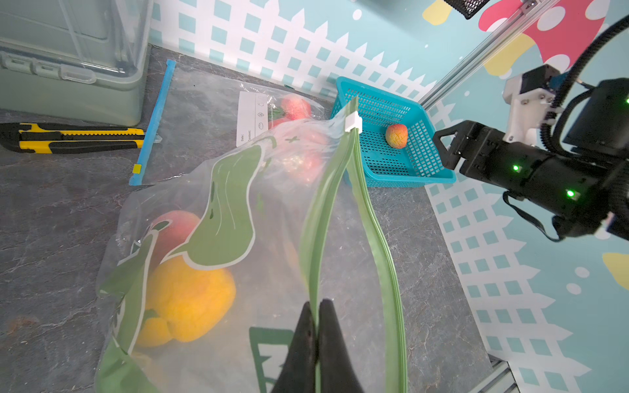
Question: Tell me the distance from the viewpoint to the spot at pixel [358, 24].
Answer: 523 mm.

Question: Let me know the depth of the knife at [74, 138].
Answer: Looks like 298 mm.

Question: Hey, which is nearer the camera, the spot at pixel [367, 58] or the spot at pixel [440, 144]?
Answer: The spot at pixel [440, 144] sits closer.

